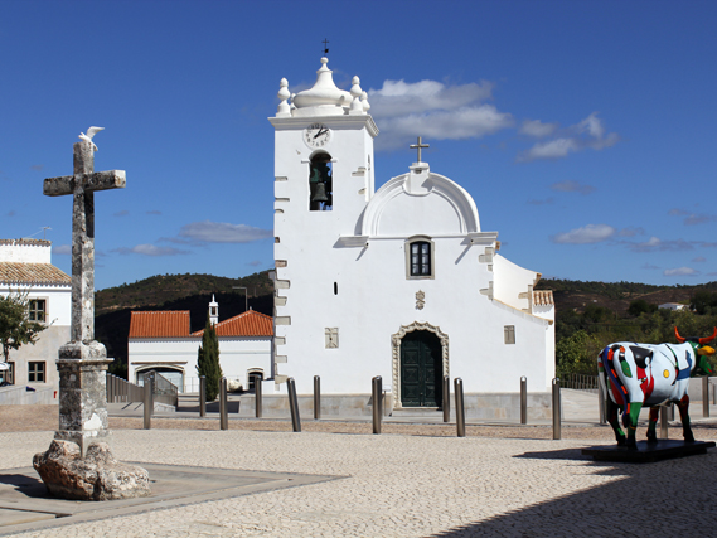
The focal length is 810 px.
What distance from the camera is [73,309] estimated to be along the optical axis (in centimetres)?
871

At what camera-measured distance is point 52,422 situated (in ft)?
59.0

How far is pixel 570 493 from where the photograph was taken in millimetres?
7991

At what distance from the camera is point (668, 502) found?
7.42 metres

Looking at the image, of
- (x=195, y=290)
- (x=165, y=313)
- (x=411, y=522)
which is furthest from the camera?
(x=195, y=290)

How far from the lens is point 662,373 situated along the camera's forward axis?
10.2 metres

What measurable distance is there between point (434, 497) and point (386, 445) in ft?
16.2

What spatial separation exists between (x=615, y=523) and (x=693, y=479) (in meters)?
2.65

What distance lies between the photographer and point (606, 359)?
1017 centimetres

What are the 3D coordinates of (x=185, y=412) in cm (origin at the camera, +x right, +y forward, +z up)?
(-492, 2310, -409)

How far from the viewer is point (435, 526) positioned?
21.7ft

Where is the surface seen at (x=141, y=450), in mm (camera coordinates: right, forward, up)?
(-3317, 12402, -2776)

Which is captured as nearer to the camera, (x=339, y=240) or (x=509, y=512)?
(x=509, y=512)

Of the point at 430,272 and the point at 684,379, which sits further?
the point at 430,272

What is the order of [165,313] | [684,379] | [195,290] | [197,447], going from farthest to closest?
[195,290] > [165,313] > [197,447] > [684,379]

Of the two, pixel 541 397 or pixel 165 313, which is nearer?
pixel 541 397

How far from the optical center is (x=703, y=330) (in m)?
33.5

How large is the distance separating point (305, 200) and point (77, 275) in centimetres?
1241

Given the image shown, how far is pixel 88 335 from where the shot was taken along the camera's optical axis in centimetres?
875

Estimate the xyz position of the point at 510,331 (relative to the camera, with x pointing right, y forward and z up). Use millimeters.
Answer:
(3768, 20111, -1557)

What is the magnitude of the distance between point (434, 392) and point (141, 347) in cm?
2788

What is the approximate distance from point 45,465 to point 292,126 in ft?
46.7

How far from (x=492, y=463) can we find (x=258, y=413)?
377 inches
